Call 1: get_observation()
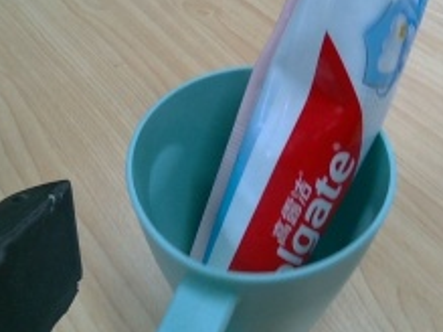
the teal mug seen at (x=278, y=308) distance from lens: 132 mm
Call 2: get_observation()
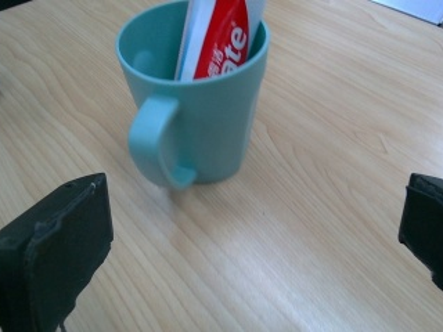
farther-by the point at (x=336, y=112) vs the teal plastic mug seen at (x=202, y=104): 114 mm
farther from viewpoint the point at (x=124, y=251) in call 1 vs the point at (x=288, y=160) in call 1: the point at (x=124, y=251) in call 1
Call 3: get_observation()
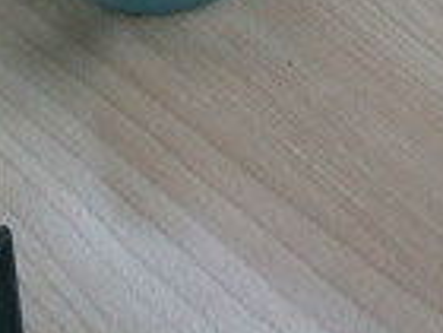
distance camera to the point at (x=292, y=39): 229 mm
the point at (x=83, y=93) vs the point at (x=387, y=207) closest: the point at (x=387, y=207)
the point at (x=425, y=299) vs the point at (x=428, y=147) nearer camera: the point at (x=425, y=299)
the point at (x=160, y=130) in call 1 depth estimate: 159 mm
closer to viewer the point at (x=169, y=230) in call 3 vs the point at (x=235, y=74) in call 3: the point at (x=169, y=230) in call 3
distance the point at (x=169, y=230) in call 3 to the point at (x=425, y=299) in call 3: 70 mm
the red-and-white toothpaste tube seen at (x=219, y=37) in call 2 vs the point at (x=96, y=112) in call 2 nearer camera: the red-and-white toothpaste tube seen at (x=219, y=37) in call 2
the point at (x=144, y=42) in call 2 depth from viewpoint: 193 mm
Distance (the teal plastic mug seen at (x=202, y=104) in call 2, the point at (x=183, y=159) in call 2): 54 mm
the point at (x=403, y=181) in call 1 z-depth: 251 mm
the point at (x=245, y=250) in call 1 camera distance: 152 mm
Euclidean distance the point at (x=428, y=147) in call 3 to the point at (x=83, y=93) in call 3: 106 mm
